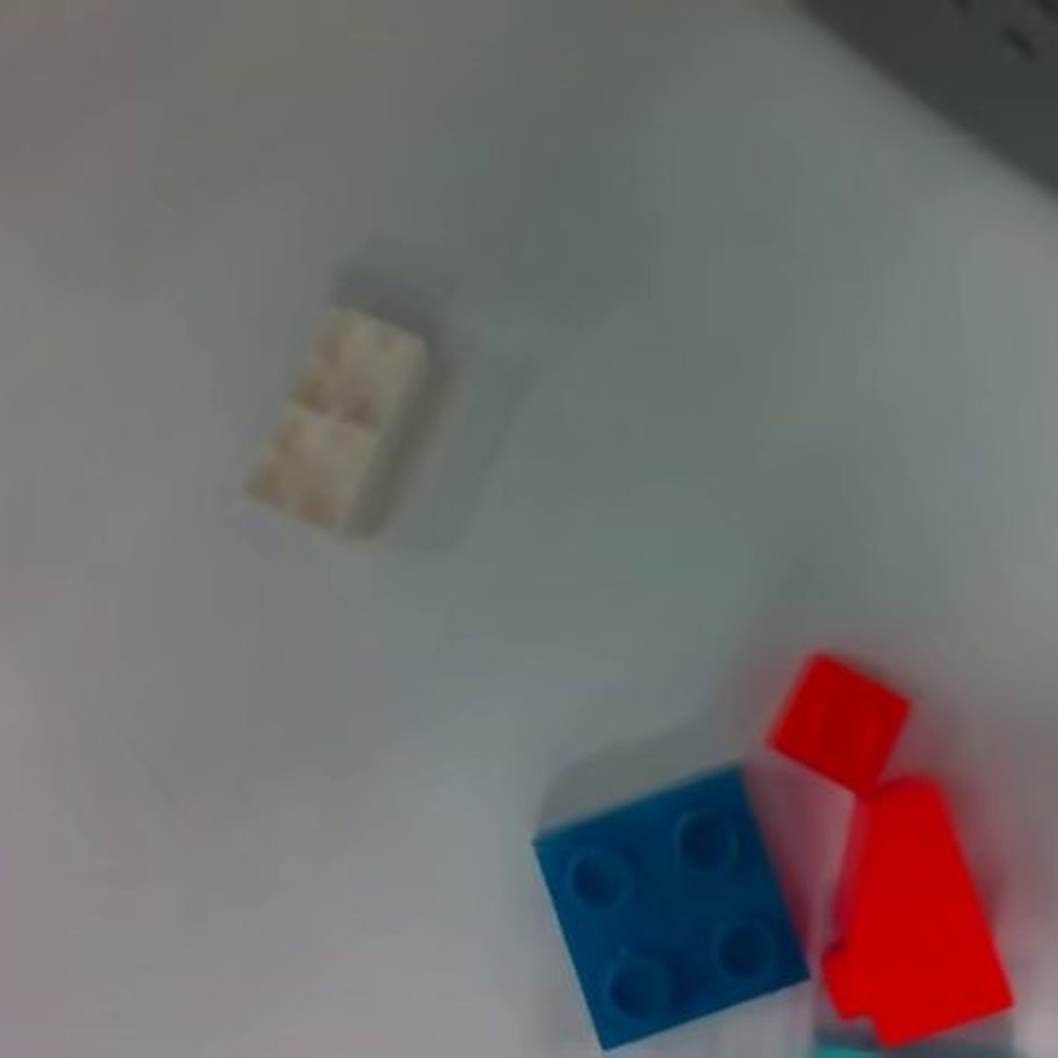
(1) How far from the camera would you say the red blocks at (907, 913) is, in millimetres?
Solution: 182 mm
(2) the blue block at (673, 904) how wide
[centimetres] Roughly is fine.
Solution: 3 cm
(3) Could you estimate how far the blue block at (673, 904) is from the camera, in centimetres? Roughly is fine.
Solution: 18 cm
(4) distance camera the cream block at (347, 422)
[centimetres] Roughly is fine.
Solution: 19 cm
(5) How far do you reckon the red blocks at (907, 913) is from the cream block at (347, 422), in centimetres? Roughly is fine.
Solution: 10 cm
